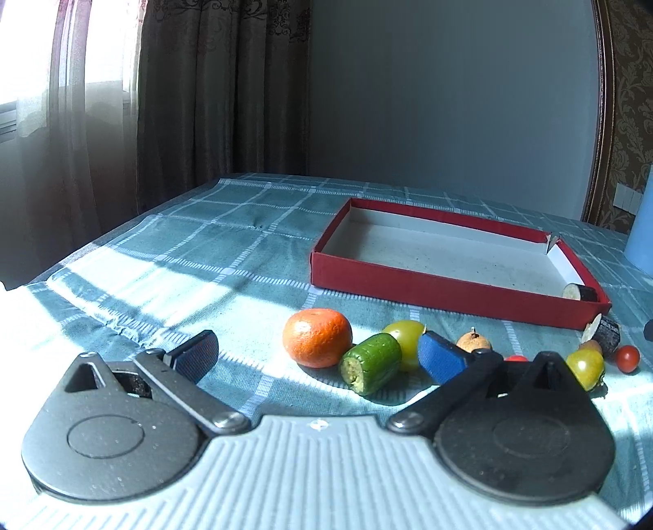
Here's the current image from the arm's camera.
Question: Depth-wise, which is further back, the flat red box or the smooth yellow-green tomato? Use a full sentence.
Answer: Of the flat red box and the smooth yellow-green tomato, the camera is farther from the flat red box.

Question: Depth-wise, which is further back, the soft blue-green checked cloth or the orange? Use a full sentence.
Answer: Of the soft blue-green checked cloth and the orange, the camera is farther from the soft blue-green checked cloth.

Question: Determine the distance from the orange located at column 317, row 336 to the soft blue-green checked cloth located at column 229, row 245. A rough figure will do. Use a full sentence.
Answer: As the crow flies, the orange to the soft blue-green checked cloth is 0.20 meters.

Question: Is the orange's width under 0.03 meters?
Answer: No

